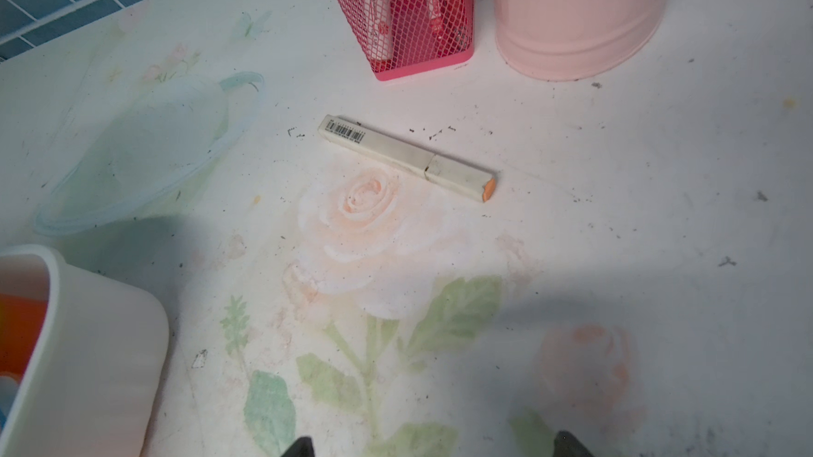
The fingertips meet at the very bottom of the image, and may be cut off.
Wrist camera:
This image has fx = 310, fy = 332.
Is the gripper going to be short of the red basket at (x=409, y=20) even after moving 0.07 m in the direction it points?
Yep
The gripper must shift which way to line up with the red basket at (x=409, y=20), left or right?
Left
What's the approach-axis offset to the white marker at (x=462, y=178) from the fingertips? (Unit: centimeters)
Approx. 11.1 cm
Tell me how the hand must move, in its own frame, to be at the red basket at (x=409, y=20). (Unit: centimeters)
Left: 1.1 cm / up: 12.9 cm / forward: 16.7 cm
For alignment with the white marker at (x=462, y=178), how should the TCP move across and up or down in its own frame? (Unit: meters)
Right: 0.019 m / up: 0.052 m
